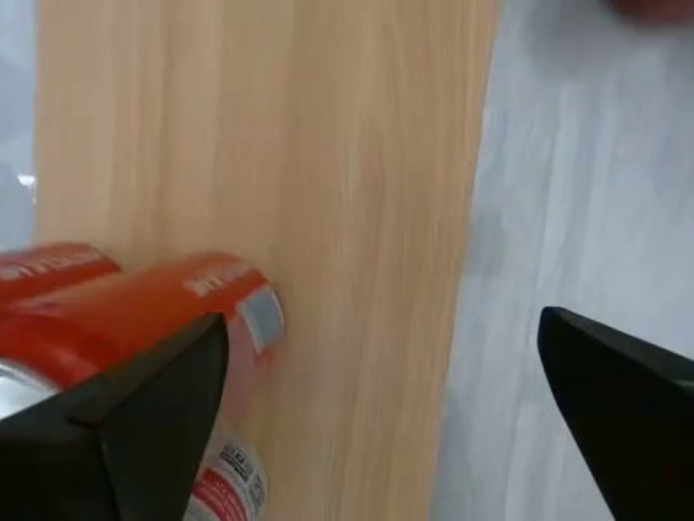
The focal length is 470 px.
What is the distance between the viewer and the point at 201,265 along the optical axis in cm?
16.2

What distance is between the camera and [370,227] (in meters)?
0.190

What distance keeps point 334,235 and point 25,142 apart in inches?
7.42

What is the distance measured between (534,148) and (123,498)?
8.65 inches

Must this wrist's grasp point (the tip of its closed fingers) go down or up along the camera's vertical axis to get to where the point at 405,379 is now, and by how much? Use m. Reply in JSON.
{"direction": "down", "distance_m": 0.031}

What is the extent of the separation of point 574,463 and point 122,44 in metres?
0.288

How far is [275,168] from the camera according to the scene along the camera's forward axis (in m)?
0.191

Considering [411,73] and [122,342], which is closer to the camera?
[122,342]

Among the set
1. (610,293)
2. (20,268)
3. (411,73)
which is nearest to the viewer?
(20,268)

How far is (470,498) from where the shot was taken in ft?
0.812

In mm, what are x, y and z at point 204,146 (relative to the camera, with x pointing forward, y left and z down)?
(194, 59, -47)

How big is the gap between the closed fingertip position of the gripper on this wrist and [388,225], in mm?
86

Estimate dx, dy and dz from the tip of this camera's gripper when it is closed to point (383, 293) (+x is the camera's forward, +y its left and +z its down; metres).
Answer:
(0.083, -0.007, -0.005)

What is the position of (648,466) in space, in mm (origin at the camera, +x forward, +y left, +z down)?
(76, -48, 33)

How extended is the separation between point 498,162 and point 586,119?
0.145ft

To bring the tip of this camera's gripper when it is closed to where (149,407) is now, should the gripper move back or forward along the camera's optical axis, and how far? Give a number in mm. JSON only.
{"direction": "back", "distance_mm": 41}

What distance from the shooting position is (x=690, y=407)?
68mm

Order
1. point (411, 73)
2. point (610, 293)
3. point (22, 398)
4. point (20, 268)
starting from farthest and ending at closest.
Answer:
point (610, 293) > point (411, 73) > point (20, 268) > point (22, 398)

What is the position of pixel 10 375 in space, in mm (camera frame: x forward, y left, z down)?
(83, 60, 21)

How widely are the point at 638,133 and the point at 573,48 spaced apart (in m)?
0.050

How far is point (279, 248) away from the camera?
0.637 ft

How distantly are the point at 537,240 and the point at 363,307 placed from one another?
0.097 m

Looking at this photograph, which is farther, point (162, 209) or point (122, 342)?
point (162, 209)

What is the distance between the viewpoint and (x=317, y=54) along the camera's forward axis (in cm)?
18.6

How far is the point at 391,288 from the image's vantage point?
19.2cm

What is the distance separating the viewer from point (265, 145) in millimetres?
191
